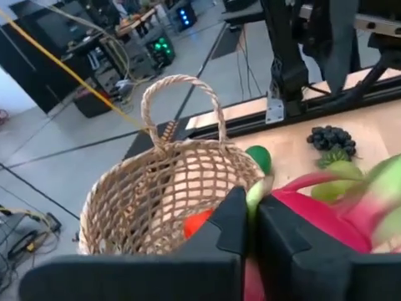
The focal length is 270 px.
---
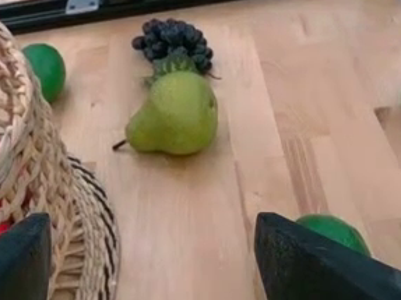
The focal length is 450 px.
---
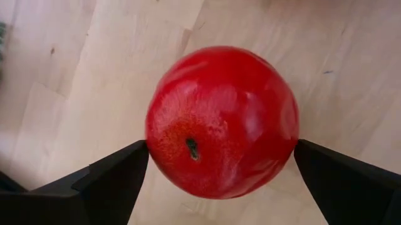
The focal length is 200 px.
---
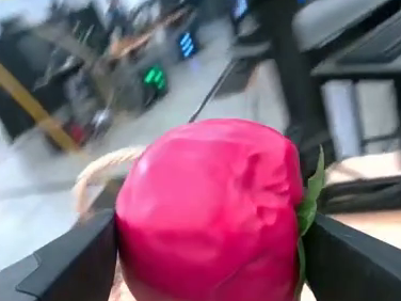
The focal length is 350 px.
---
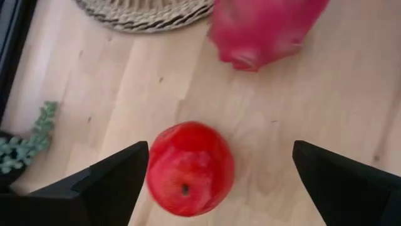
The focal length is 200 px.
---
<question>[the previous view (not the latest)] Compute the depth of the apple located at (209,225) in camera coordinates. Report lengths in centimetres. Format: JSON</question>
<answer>{"value_cm": 9}</answer>
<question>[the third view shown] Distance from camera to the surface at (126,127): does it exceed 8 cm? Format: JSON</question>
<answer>{"value": true}</answer>
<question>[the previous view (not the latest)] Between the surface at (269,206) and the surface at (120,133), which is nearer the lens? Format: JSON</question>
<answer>{"value": "surface at (269,206)"}</answer>
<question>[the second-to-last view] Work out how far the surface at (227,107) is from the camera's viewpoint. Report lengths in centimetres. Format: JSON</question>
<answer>{"value_cm": 394}</answer>
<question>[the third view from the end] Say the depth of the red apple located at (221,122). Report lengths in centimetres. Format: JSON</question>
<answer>{"value_cm": 9}</answer>
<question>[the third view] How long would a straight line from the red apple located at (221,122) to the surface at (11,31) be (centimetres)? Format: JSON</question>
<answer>{"value_cm": 25}</answer>
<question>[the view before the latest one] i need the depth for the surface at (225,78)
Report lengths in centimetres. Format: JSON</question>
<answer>{"value_cm": 487}</answer>
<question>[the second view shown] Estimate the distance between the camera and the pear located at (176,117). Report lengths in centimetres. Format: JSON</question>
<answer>{"value_cm": 42}</answer>
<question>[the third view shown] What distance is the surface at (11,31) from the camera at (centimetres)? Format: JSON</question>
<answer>{"value_cm": 20}</answer>
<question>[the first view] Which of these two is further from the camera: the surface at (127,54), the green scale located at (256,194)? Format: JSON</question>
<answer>{"value": "surface at (127,54)"}</answer>
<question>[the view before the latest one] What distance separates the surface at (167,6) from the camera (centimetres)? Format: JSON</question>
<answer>{"value_cm": 517}</answer>
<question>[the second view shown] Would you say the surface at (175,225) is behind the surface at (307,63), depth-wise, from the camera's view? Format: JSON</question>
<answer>{"value": false}</answer>
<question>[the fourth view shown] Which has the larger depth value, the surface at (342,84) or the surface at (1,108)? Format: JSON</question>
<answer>{"value": "surface at (1,108)"}</answer>
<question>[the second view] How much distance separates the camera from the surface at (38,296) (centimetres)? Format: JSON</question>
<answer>{"value_cm": 9}</answer>
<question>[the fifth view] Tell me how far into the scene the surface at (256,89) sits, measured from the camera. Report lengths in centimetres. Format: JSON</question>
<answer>{"value_cm": 21}</answer>
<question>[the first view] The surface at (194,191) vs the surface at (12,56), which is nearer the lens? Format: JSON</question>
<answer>{"value": "surface at (194,191)"}</answer>
